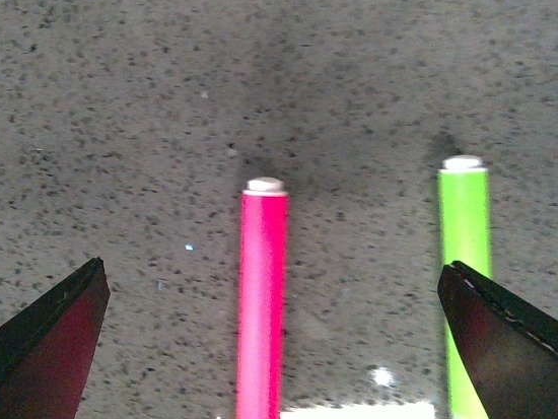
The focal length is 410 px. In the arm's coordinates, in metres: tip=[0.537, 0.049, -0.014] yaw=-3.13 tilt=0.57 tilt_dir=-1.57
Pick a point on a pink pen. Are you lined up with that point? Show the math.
Pink pen: pixel (264, 237)
Going straight down, the gripper lands at: (255, 252)
Error right in the image ≈ 0.003 m
Error up in the image ≈ 0.005 m
Image right, in the arm's axes = (cos(yaw), sin(yaw)) = (cos(-3.13), sin(-3.13)) = (-1.000, -0.012)
Image up, in the arm's axes = (-sin(yaw), cos(yaw)) = (0.012, -1.000)
Move = error right × image right + error up × image up = 0.003 × (-1.000, -0.012) + 0.005 × (0.012, -1.000) = (-0.003, -0.005) m
Target = tip + move = (0.537, 0.049) + (-0.003, -0.005) = (0.534, 0.044) m
Length of the move = √((-0.003)² + (-0.005)²) = 0.006 m
Lined up (within 0.02 m)? 0.006 < 0.02, so yes
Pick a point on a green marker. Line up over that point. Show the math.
Green marker: pixel (464, 206)
Going straight down, the gripper lands at: (255, 252)
Error right in the image ≈ 0.072 m
Error up in the image ≈ 0.016 m
Image right, in the arm's axes = (cos(yaw), sin(yaw)) = (cos(-3.13), sin(-3.13)) = (-1.000, -0.012)
Image up, in the arm's axes = (-sin(yaw), cos(yaw)) = (0.012, -1.000)
Move = error right × image right + error up × image up = 0.072 × (-1.000, -0.012) + 0.016 × (0.012, -1.000) = (-0.072, -0.017) m
Target = tip + move = (0.537, 0.049) + (-0.072, -0.017) = (0.465, 0.032) m
Length of the move = √((-0.072)² + (-0.017)²) = 0.074 m
Lined up before moving (within 0.02 m)? 0.074 ≥ 0.02, so no
